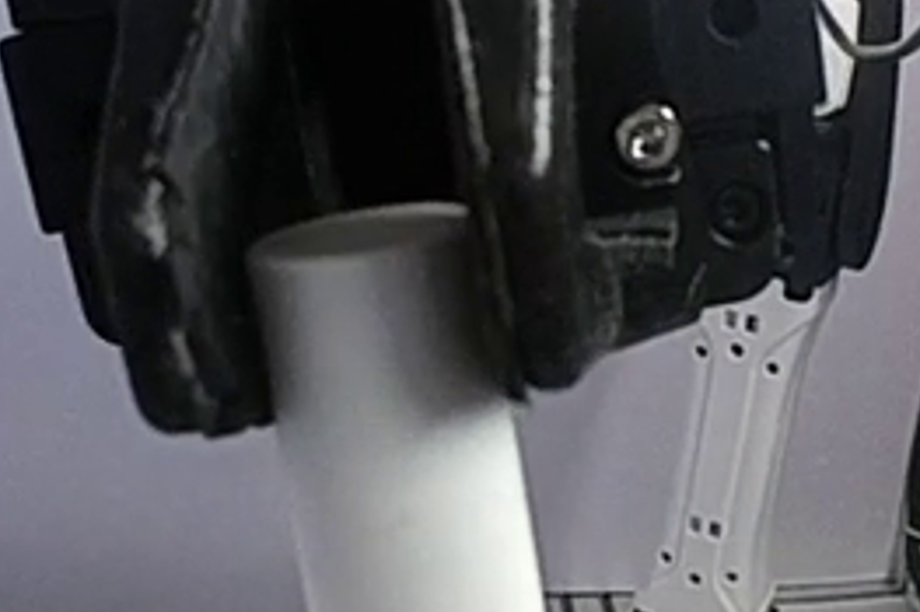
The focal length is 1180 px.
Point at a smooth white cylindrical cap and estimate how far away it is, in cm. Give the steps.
Location: (393, 421)
Endpoints: (290, 473), (517, 433)
Span in pixels = √((517 − 290)² + (473 − 433)²) = 230 px
True span ≈ 1.5 cm
Depth = focal length × true span / span in pixels = 1180 × 1.5 / 230 = 7.7 cm
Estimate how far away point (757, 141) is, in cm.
14.0
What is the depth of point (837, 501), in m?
0.811
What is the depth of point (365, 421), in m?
0.074
